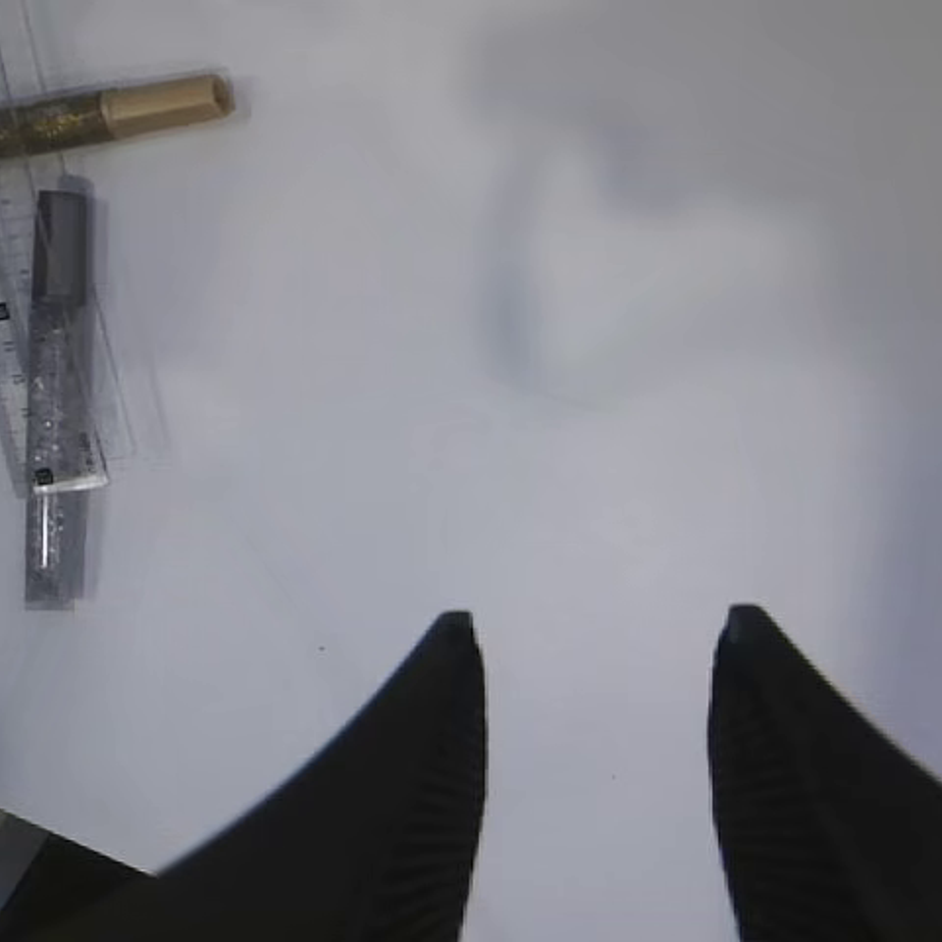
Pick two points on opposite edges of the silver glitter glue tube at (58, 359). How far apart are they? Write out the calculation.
Actual size ≈ 12.9 cm
Opposite edges: (56, 607), (60, 191)
Size in the image = √((60 − 56)² + (607 − 191)²) = 416 px
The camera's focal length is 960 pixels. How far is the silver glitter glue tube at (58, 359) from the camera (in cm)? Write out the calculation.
Distance from the camera = focal length × actual size ÷ size in the image = 960 × 12.9 ÷ 416 = 29.8 cm
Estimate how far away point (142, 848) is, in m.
0.332
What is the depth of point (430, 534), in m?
0.302
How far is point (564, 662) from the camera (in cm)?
30.6
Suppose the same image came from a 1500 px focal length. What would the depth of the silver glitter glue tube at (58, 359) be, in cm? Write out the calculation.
Distance from the camera = focal length × actual size ÷ size in the image = 1500 × 12.9 ÷ 416 = 46.5 cm
